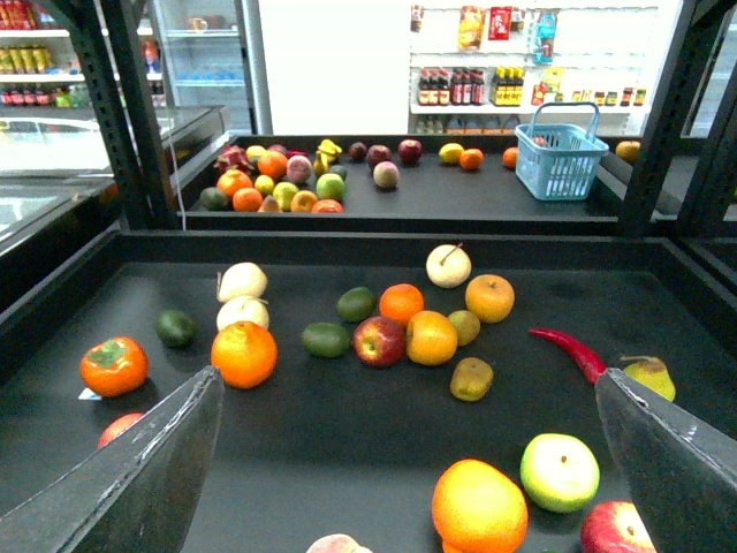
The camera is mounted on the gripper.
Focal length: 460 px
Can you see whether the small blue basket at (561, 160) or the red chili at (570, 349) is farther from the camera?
small blue basket
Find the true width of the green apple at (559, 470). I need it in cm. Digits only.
8.8
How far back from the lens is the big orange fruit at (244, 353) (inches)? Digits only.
26.1
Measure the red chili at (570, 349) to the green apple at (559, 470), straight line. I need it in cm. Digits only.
30.2
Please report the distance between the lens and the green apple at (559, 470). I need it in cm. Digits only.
51.2
